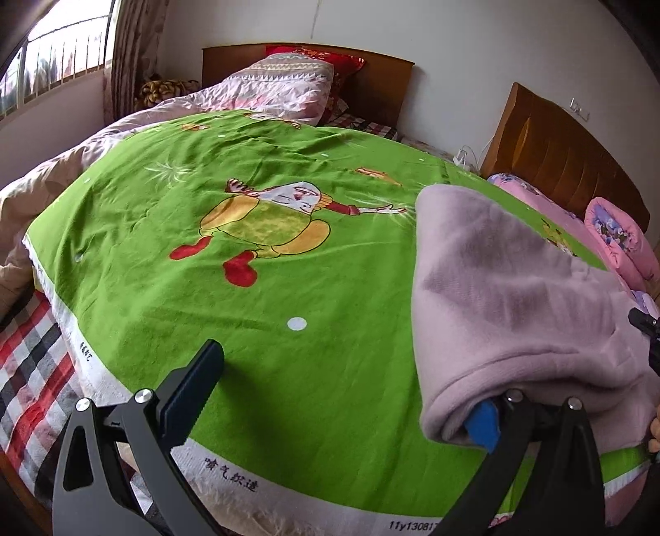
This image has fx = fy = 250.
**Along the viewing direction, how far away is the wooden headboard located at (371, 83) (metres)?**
The camera sees the wooden headboard located at (371, 83) at a depth of 1.180 m.

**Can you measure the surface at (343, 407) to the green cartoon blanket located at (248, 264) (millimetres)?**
Measured point to point, the surface at (343, 407) and the green cartoon blanket located at (248, 264) are 104 mm apart.

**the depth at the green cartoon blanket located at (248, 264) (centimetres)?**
From the lens, the green cartoon blanket located at (248, 264) is about 15.9 cm away.

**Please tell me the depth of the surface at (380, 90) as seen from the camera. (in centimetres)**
The z-distance from the camera to the surface at (380, 90) is 119.9 cm.

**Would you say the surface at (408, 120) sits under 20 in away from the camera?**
no

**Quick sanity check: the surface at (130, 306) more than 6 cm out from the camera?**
yes

